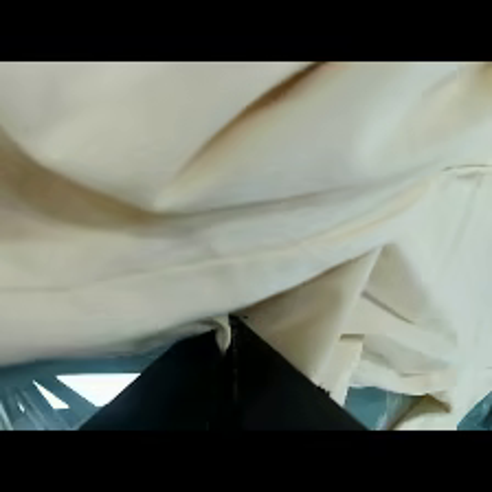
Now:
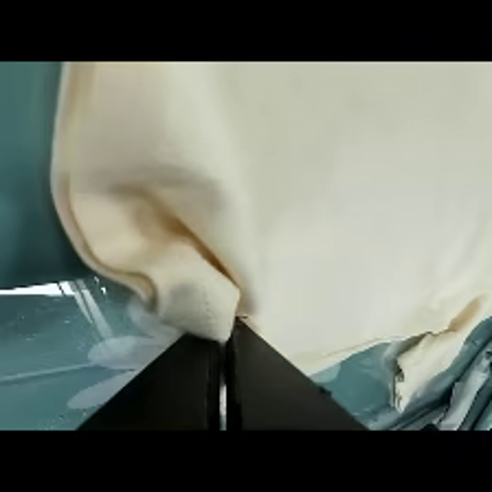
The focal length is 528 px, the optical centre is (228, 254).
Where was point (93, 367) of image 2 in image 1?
out of view
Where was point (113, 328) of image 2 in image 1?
out of view
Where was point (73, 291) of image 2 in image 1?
out of view
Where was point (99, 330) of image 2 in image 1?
out of view
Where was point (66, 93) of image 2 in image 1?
out of view
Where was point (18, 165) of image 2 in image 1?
out of view
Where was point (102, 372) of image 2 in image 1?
out of view
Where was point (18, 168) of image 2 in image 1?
out of view
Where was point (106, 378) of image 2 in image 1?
out of view
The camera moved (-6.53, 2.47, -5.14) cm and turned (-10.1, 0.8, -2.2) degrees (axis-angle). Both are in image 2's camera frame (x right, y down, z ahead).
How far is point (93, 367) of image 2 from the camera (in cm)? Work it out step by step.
Match in image 1: out of view, so can't triangulate
Depth by eye ≈ 17.9 cm
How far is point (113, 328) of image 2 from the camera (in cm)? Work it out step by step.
Match in image 1: out of view, so can't triangulate
Depth by eye ≈ 17.3 cm
